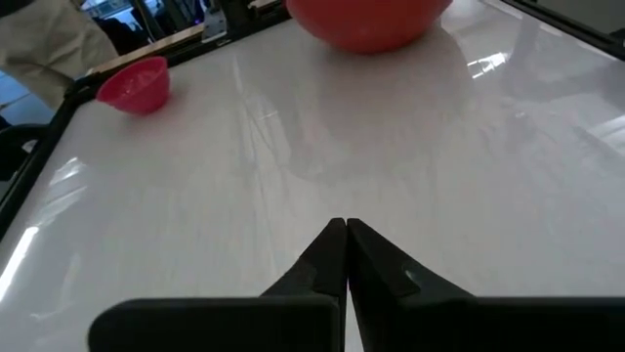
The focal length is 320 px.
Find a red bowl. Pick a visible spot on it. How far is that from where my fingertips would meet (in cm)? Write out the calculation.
Where the fingertips would meet: pixel (344, 234), depth ~ 11.0 cm
Red bowl: pixel (124, 96), depth ~ 45.6 cm
Forward = object depth - fingertip depth = 45.6 - 11.0 = 34.6 cm
Right of the fingertips ~ -28.8 cm
Down from the fingertips ~ -14.0 cm
Distance = sqrt(forward**2 + right**2 + down**2) = sqrt(34.6**2 + (-28.8)**2 + (-14.0)**2) = 47.1 cm
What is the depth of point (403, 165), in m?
0.290
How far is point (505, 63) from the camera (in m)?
0.340
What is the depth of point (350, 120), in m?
0.350
